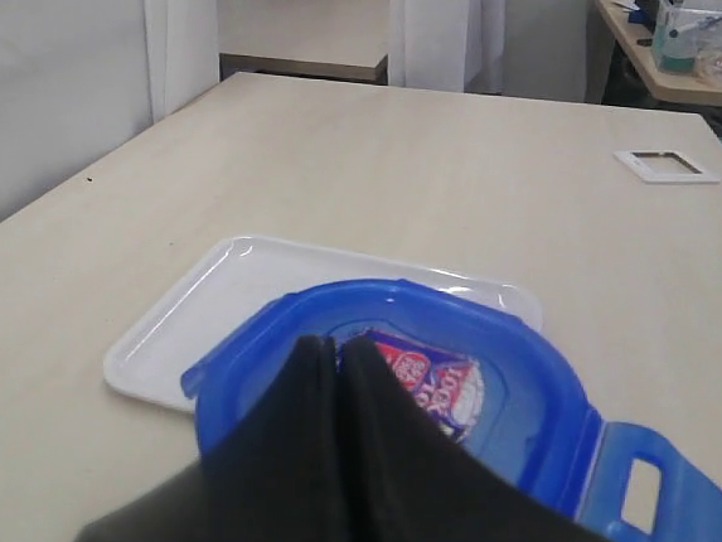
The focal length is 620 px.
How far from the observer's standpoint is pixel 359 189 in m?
0.61

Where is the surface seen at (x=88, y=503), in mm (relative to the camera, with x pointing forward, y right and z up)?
(307, -133, -114)

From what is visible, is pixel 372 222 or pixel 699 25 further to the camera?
pixel 699 25

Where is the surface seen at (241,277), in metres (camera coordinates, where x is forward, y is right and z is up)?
(0.471, -0.091, -0.005)

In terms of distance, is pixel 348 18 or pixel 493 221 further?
pixel 348 18

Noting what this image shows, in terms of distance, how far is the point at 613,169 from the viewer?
667mm

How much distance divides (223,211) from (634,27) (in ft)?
4.42

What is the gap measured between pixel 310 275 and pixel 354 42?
2.905 feet

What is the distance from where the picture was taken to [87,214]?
21.67 inches

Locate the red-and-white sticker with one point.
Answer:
[435,383]

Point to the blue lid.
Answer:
(509, 388)

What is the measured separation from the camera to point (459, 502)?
0.07 meters

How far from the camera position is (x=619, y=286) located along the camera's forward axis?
1.584 ft

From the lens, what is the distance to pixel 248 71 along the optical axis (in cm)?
114.6

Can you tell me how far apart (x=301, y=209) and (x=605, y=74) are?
2.10m

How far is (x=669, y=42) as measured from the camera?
1.12m

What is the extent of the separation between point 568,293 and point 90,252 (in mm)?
376

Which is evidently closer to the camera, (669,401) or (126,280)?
(669,401)

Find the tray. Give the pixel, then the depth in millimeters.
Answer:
(245, 288), 460 millimeters

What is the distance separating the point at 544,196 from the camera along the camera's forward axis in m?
0.61
